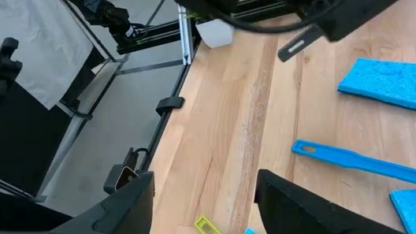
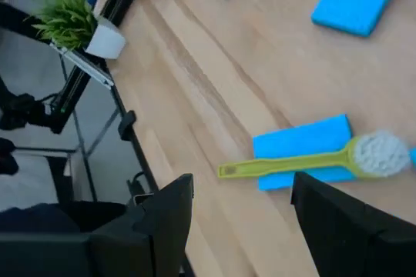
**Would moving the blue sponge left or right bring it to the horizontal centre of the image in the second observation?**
Left

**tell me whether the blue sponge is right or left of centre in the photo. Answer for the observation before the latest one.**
Right

